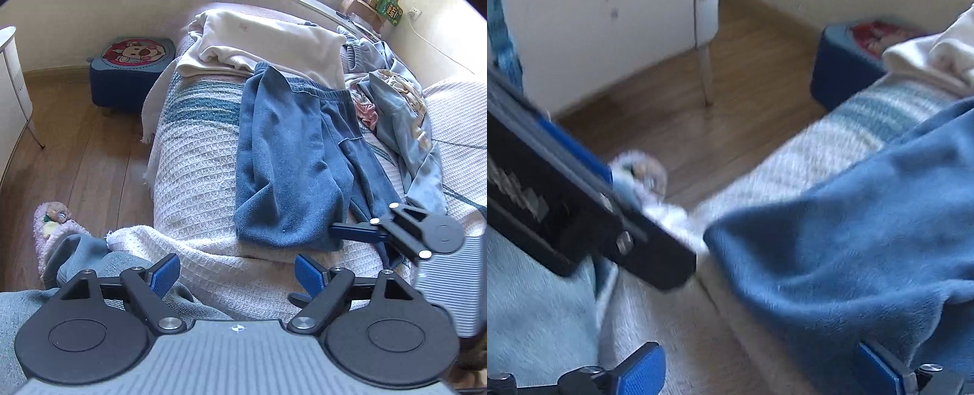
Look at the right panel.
Could you estimate how far the point at (683, 47) is from the camera? Answer in cm.

72.7 cm

Could you estimate how far the point at (620, 169) is from the camera? Answer in cm.

61.5 cm

Could you estimate how far the point at (684, 175) is from the camera? Answer in cm.

80.2 cm

Could you estimate how far the point at (699, 98) is from the camera? Answer in cm.

96.2 cm

Could you estimate how far the point at (494, 357) is from the camera? Answer in cm.

14.7 cm

Could you estimate how far the point at (749, 59) is from the camera? Answer in cm.

107.6 cm

Does the gap between the lens and the point at (758, 98) exceed 54 cm? Write 1 for yes and 0 for no.

1

